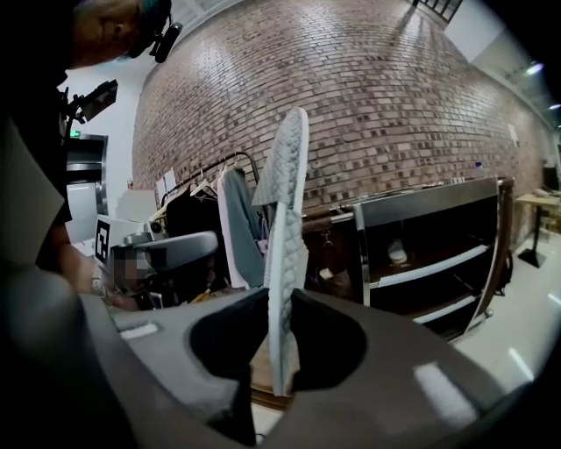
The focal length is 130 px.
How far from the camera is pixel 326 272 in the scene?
42.5 cm

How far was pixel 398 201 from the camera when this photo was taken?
326mm

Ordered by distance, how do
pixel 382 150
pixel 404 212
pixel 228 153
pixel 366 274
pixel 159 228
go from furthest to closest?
pixel 228 153
pixel 382 150
pixel 366 274
pixel 404 212
pixel 159 228

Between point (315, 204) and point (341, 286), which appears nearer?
point (341, 286)

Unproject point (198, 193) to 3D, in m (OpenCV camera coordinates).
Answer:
(-0.501, -0.187, 0.706)

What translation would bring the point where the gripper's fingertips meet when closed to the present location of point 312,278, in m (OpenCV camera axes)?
(0.118, 0.146, 0.359)

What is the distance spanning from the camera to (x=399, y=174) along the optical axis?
0.671m

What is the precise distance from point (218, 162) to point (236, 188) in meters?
0.346

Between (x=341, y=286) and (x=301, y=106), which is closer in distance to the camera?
(x=341, y=286)

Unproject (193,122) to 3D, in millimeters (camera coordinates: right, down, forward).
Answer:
(-909, -1045, 1003)

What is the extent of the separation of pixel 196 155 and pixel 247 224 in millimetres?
1051

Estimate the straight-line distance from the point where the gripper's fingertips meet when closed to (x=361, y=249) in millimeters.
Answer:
393

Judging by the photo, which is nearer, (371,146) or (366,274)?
(366,274)

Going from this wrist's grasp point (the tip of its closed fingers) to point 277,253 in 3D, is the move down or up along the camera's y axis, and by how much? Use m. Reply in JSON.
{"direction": "up", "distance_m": 0.033}

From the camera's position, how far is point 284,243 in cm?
9.5

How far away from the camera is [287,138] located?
11.7 cm

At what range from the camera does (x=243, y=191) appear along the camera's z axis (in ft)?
2.125

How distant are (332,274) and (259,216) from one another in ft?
1.603

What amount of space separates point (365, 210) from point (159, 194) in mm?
2019

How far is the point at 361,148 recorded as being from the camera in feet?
2.332

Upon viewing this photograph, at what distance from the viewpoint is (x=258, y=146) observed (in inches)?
34.80

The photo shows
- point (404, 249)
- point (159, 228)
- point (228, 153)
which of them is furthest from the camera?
point (228, 153)

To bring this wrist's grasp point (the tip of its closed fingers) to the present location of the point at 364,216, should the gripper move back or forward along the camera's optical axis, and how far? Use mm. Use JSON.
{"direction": "forward", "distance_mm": 265}

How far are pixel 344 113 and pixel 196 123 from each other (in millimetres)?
1332

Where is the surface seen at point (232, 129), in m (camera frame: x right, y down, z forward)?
(-0.406, -0.778, 0.911)

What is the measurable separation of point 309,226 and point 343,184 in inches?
20.74

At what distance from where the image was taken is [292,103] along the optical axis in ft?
2.496
